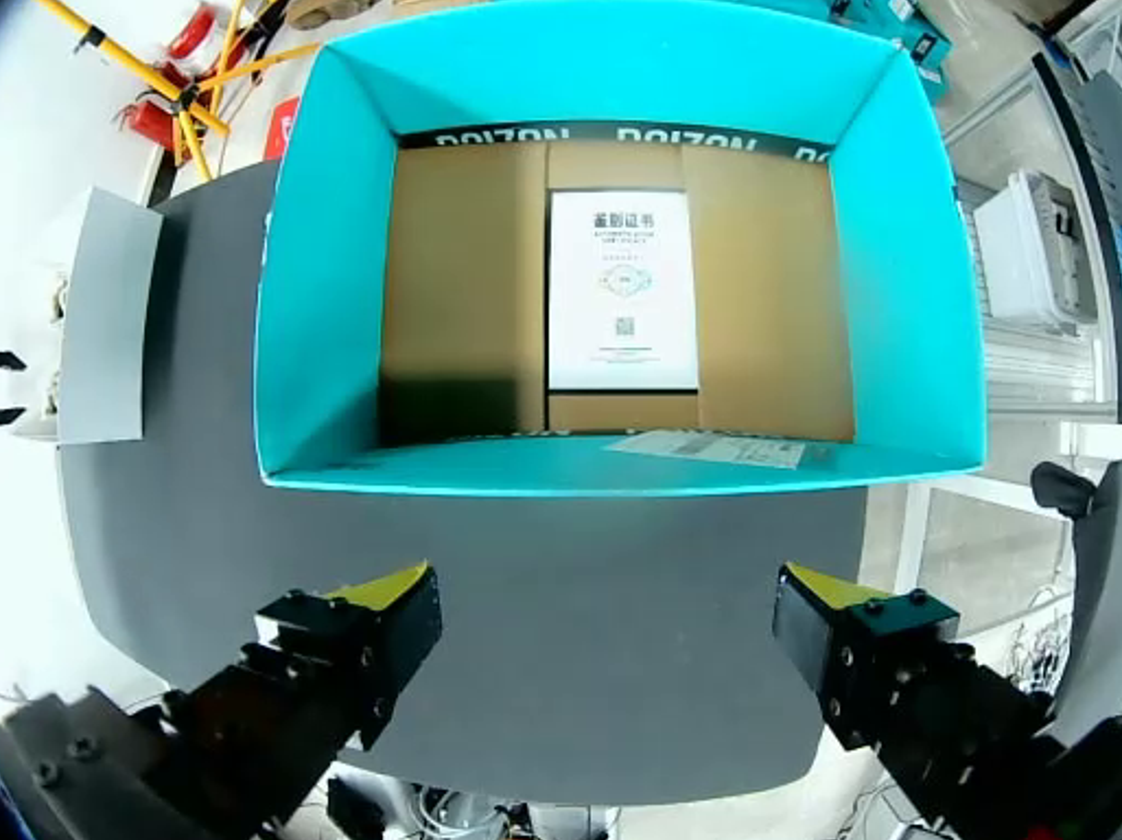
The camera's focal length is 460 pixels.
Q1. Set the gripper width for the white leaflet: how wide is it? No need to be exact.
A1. 11 cm

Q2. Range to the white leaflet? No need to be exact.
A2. 35 cm

